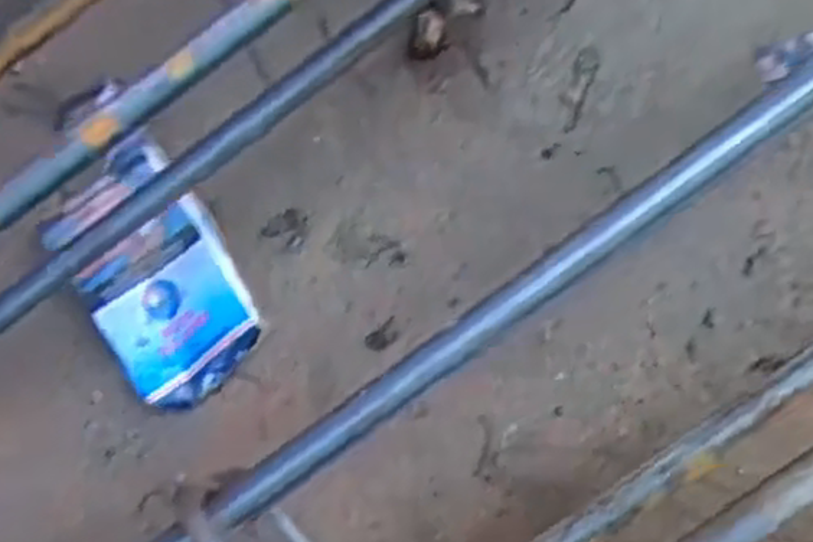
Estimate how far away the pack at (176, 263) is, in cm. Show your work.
Edges: (95, 180), (222, 386)
Physical size ~ 9.1 cm
Size in the image = sqrt((222 - 95)**2 + (386 - 180)**2) = 242 px
Focal length ~ 1040 px
Distance = focal length * physical size / size in the image = 1040 * 9.1 / 242 = 39.1 cm
